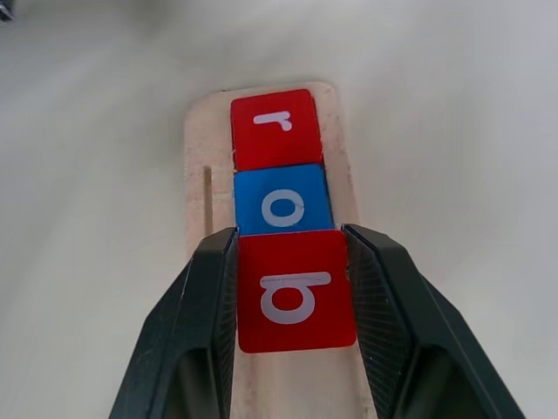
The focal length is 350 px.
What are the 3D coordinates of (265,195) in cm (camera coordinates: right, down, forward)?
(-0.3, -0.5, 12.1)

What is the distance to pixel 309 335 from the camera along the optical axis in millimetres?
96

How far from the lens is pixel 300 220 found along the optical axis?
0.115 meters

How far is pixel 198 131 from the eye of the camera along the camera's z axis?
14.4 centimetres

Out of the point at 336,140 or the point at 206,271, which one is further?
the point at 336,140

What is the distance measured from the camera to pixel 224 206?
0.428 ft

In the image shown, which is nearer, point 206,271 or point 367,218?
point 206,271

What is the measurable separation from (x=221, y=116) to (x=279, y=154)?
36mm

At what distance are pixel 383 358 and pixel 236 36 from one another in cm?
15.0

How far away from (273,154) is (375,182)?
0.039m

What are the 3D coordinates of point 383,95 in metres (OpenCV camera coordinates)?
(0.044, -0.046, 0.138)

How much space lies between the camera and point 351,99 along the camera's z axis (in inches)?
5.49

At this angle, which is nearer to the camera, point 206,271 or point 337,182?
point 206,271

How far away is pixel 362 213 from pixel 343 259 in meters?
0.030

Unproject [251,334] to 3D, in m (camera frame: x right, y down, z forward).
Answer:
(-0.006, 0.035, 0.096)

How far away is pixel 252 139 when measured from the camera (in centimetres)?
12.9

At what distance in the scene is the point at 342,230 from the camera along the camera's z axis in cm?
10.1

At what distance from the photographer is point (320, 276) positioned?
0.316ft

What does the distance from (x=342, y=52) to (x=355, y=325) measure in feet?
0.371

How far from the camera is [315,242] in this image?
0.321ft

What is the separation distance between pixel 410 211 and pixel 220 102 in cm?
8.9
